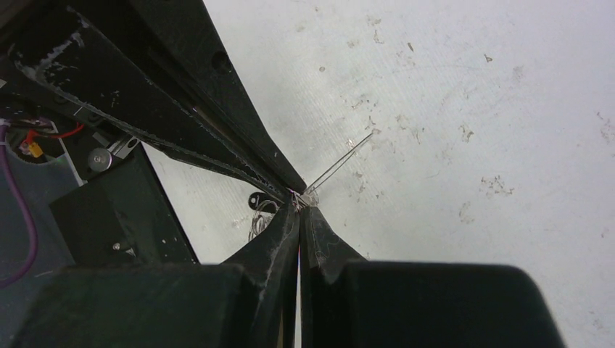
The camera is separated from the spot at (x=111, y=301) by 3cm.
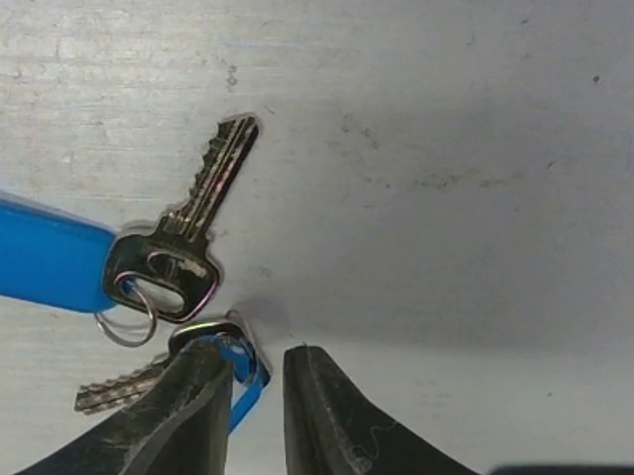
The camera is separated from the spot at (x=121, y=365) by 17cm.
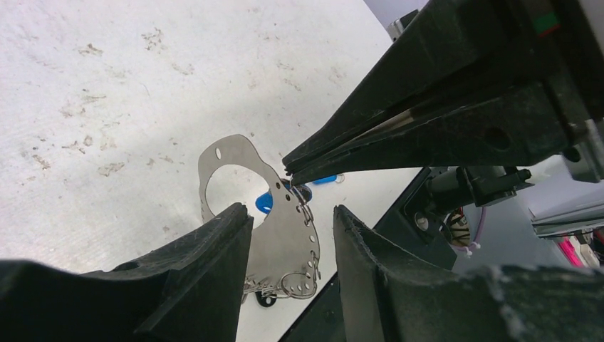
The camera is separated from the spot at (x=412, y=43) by 10cm.
